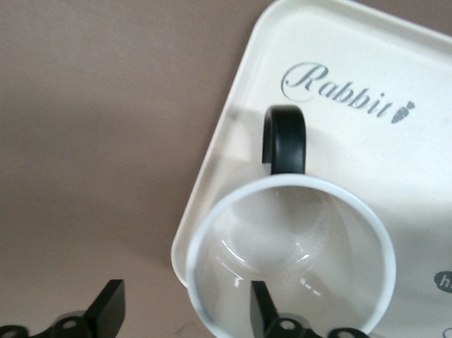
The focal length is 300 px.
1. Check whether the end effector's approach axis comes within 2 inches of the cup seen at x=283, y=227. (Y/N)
N
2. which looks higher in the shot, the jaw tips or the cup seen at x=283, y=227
the cup seen at x=283, y=227
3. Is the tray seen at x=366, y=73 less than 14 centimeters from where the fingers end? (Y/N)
N
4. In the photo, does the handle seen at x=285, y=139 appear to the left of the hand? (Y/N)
N
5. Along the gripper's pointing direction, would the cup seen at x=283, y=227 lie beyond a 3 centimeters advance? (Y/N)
Y
